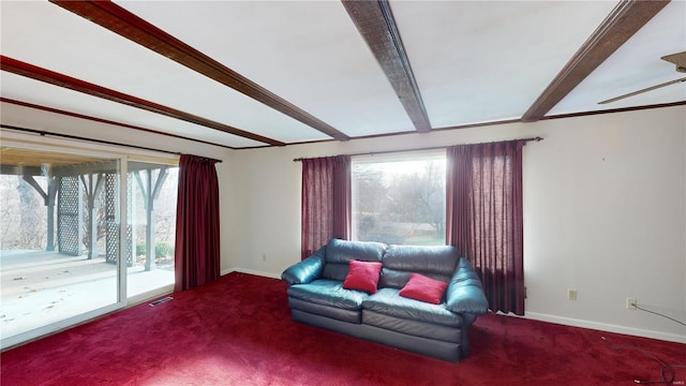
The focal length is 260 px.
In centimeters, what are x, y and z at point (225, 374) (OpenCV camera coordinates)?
(-97, 150, 210)

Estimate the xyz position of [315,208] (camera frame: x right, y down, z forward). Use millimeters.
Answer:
(-435, 247, 4059)

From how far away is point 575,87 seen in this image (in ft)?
6.56

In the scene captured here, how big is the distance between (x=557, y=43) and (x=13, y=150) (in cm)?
465

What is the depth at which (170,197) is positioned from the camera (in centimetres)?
400

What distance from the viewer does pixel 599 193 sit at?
2719 mm

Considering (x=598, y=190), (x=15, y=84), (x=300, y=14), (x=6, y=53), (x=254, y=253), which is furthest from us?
(x=254, y=253)

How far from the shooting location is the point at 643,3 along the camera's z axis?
43.8 inches

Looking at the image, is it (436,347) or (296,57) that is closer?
(296,57)

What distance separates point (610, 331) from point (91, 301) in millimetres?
5923

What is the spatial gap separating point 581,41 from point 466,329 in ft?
7.48

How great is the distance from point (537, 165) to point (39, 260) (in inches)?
229

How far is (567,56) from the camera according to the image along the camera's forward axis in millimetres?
1604

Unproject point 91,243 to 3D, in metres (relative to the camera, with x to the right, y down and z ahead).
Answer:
(-3.23, 0.65, 3.27)

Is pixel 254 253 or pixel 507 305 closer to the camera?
pixel 507 305

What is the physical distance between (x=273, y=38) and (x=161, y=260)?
4.26 metres

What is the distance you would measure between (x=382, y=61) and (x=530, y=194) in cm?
254

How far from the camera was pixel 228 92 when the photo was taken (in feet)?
7.09

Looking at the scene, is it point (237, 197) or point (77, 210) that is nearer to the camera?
point (77, 210)

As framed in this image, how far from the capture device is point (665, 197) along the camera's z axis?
98.7 inches

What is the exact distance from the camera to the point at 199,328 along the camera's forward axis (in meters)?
2.79

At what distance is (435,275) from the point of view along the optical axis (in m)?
3.00

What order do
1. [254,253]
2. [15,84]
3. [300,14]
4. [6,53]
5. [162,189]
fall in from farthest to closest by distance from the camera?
[254,253]
[162,189]
[15,84]
[6,53]
[300,14]
